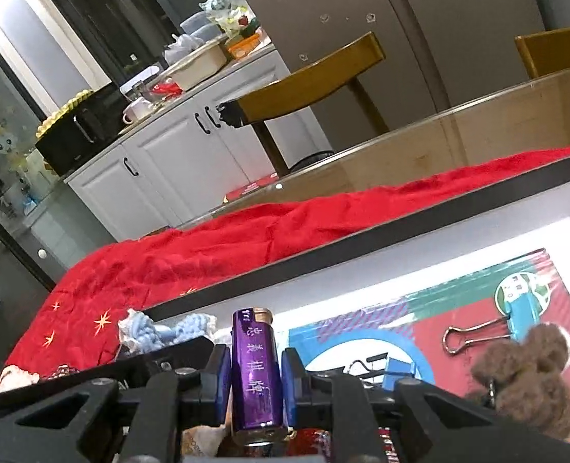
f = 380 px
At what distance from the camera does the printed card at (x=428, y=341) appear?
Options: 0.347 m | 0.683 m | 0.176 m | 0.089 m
0.176 m

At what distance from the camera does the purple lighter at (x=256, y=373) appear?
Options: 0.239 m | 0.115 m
0.115 m

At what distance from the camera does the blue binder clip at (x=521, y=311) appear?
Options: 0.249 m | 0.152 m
0.152 m

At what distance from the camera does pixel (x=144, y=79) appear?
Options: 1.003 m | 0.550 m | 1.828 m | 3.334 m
1.828 m

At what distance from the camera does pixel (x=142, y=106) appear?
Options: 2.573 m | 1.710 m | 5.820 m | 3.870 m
1.710 m

